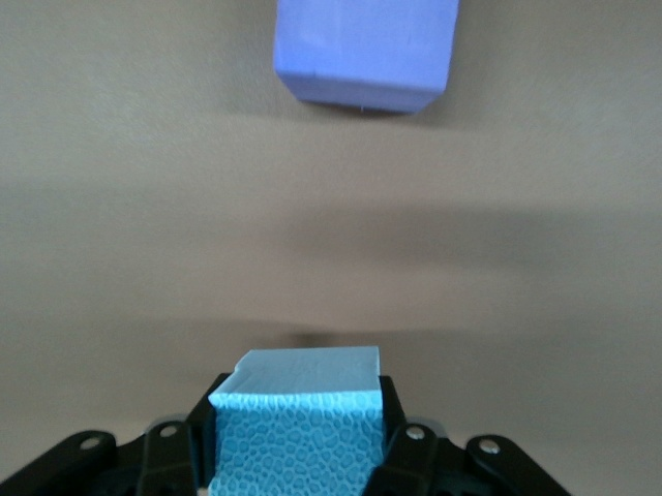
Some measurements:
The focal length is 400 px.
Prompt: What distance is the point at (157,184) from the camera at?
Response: I'd say 201 mm.

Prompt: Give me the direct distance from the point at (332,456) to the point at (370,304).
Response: Around 93 mm.

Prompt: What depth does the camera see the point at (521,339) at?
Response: Roughly 215 mm from the viewpoint.

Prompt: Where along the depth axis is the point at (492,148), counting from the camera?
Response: I'd say 195 mm.

